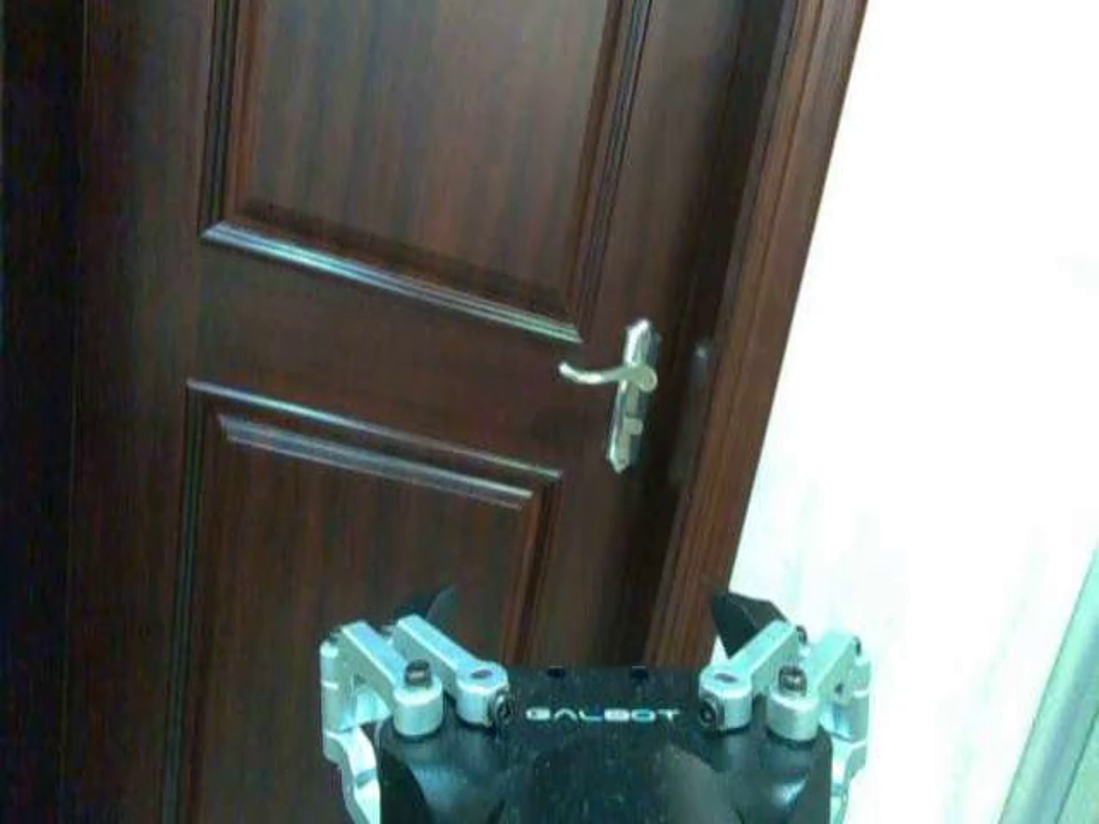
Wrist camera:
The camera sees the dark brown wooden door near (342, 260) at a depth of 658 mm.
